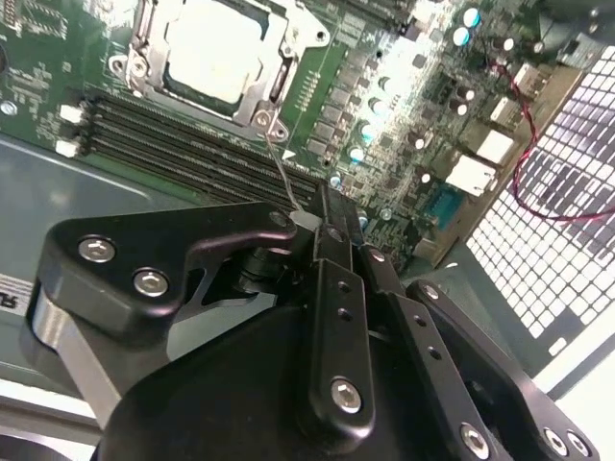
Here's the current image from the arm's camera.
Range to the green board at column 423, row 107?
0.217 m
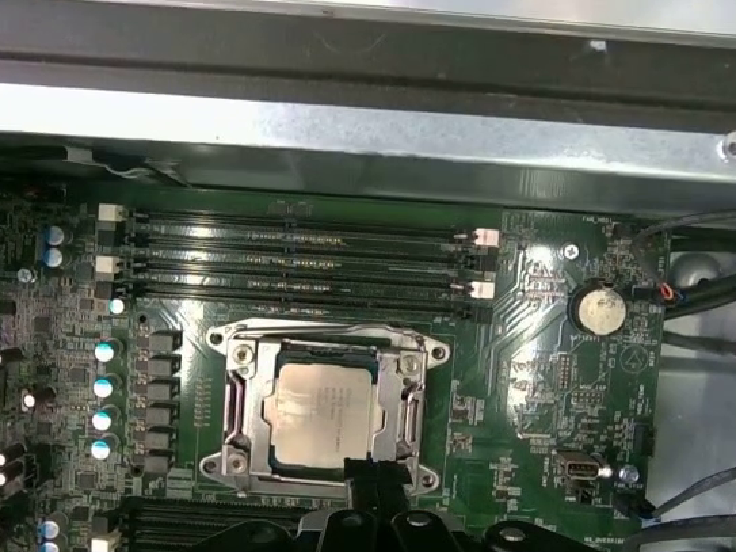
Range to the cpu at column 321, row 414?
0.223 m
